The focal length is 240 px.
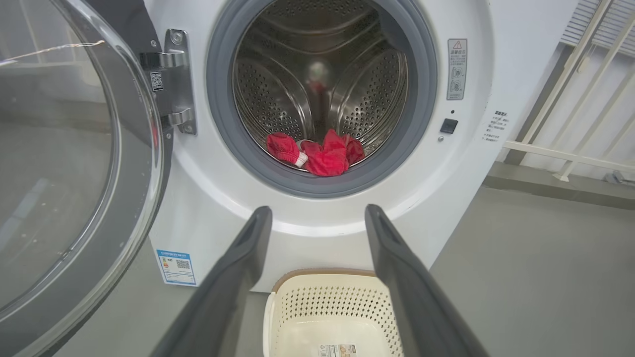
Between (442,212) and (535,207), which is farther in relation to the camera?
(535,207)

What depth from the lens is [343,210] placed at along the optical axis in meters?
0.457

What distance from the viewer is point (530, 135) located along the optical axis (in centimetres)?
125.9

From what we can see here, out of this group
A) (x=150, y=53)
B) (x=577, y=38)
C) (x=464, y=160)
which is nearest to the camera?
(x=150, y=53)

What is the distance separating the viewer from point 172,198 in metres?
0.405

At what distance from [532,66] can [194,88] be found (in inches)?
18.37

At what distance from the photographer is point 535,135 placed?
1.287 metres

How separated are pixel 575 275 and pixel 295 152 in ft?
3.343

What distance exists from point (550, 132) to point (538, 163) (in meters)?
0.219

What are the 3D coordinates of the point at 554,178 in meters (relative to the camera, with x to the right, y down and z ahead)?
(1.342, 0.031, 1.316)

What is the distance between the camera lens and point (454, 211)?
439 mm

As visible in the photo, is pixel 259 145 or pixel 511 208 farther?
pixel 511 208

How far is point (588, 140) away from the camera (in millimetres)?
1241

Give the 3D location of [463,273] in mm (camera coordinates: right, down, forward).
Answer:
(432, 299, 707)

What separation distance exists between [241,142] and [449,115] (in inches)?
12.75

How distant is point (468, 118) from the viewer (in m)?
0.366

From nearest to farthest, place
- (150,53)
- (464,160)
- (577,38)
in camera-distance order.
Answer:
1. (150,53)
2. (464,160)
3. (577,38)

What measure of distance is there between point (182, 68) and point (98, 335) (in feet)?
1.732

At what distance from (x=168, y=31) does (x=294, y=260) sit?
0.432 m

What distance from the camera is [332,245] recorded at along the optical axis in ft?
1.563

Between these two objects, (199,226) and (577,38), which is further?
(577,38)

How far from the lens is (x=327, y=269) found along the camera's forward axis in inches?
19.99

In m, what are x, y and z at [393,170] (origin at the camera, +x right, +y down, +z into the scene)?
(0.129, -0.004, 0.413)
